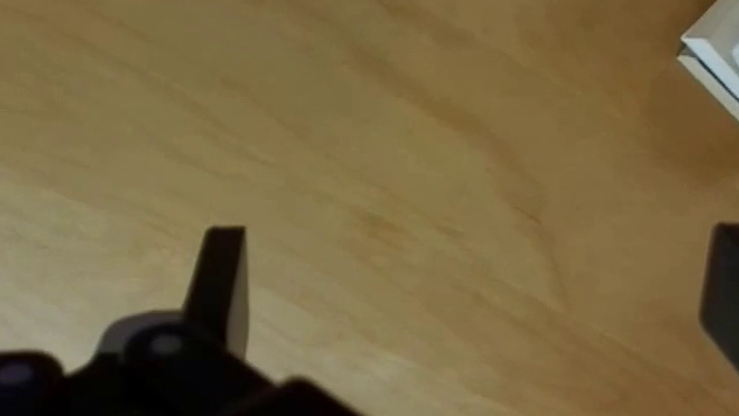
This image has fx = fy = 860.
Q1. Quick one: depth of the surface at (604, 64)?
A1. 19.9 in.

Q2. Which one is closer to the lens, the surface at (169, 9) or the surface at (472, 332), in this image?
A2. The surface at (169, 9).

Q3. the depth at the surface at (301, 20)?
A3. 18.4 in.

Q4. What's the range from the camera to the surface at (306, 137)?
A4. 19.2 in.

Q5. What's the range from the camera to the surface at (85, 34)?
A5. 17.7 in.

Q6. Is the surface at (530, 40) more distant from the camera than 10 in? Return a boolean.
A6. True

